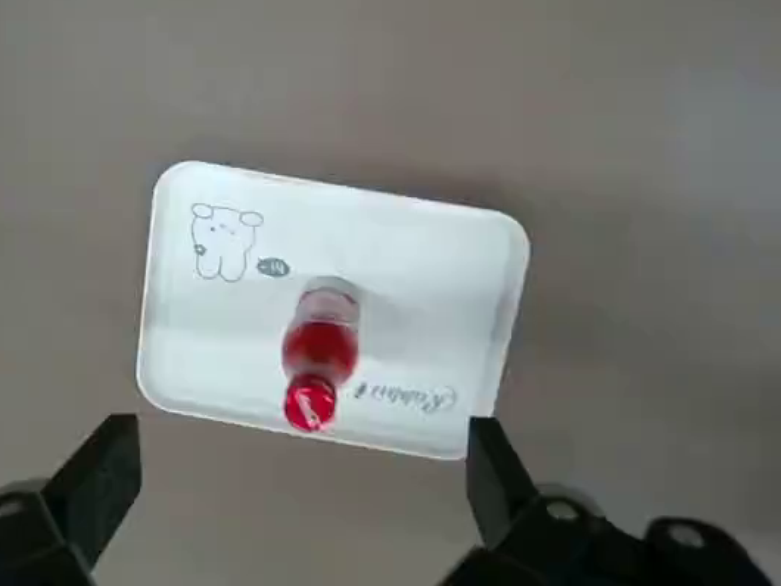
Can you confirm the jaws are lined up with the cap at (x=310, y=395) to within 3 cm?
No.
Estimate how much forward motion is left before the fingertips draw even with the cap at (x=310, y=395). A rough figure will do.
Around 0.14 m.
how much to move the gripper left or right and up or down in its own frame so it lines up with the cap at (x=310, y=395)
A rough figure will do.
0.01 m to the left, 0.05 m down.
